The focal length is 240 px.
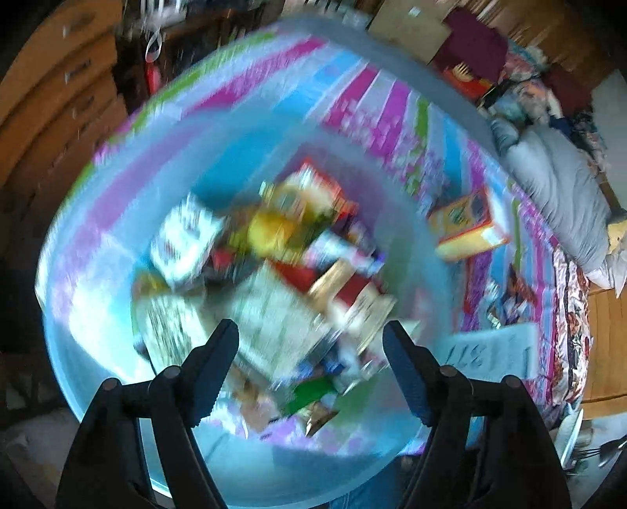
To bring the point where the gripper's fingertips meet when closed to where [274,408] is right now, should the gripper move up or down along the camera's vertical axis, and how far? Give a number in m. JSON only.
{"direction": "down", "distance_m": 0.095}

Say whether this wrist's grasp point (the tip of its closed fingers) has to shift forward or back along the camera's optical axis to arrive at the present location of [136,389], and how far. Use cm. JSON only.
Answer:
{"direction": "back", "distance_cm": 7.5}

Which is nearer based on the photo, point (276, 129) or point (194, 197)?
point (194, 197)

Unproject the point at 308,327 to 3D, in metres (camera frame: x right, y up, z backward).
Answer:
(-0.003, -0.055, -0.196)

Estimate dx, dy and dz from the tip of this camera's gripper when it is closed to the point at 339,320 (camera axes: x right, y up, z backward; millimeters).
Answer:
(25, -19, -81)

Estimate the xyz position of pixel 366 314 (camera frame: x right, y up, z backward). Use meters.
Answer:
(0.050, -0.050, -0.215)

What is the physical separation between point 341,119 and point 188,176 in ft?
1.03

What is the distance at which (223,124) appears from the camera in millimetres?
330

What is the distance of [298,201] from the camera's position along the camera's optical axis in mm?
243

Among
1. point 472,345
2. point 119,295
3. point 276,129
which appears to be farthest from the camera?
point 276,129

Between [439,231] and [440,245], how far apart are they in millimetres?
24

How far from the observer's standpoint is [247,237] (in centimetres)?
21.1

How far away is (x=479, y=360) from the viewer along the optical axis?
0.24 m

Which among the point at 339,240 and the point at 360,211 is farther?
the point at 360,211

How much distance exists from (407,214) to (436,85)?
0.80 metres

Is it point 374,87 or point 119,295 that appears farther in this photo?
point 374,87

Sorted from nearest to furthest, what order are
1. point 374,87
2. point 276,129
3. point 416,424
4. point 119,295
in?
1. point 119,295
2. point 416,424
3. point 276,129
4. point 374,87

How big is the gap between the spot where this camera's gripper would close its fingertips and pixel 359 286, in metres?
0.10

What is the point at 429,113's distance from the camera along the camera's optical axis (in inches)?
22.48

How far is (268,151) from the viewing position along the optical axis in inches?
13.44

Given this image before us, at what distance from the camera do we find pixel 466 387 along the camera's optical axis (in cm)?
6.2

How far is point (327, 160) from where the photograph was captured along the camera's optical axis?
373 millimetres

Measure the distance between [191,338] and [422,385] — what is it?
0.17 metres

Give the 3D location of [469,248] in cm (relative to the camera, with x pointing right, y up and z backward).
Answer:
(26.5, 2.1, -34.5)

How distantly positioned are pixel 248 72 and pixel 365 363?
560 millimetres

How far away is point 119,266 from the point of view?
223 mm

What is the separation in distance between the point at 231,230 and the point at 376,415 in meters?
0.29
